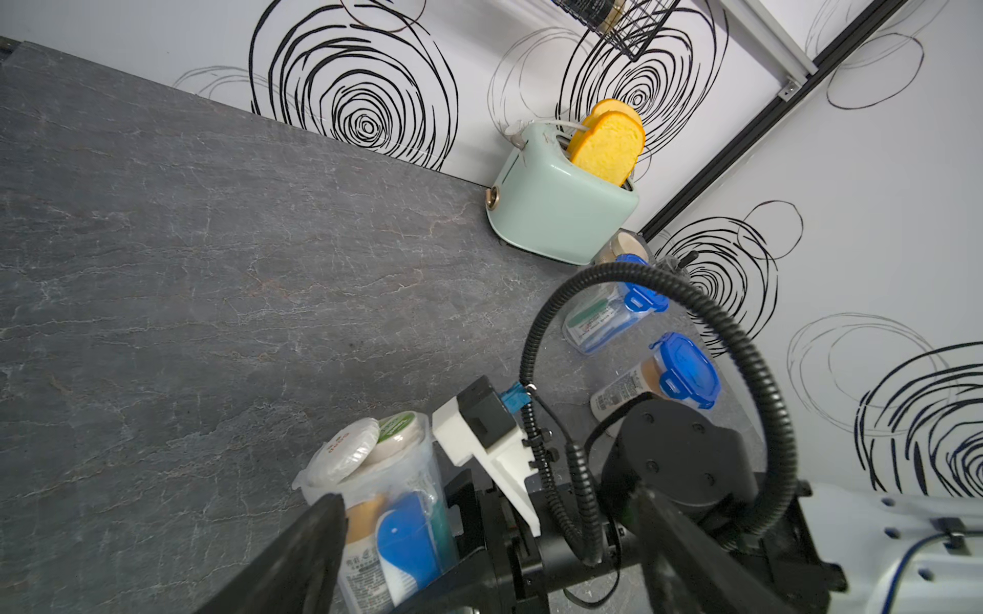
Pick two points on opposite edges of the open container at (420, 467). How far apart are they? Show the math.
Real size ~ 9.7 cm
Edges: (348, 425), (422, 587)
Apparent size = sqrt((422 - 348)**2 + (587 - 425)**2) = 178 px
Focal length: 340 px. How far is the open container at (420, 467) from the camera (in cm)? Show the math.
Distance = focal length * real size / apparent size = 340 * 9.7 / 178 = 18.5 cm
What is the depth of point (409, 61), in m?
0.528
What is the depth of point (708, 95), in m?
0.689
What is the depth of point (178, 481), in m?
0.255
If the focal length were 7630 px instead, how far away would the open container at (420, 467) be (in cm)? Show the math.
Distance = focal length * real size / apparent size = 7630 * 9.7 / 178 = 415.8 cm
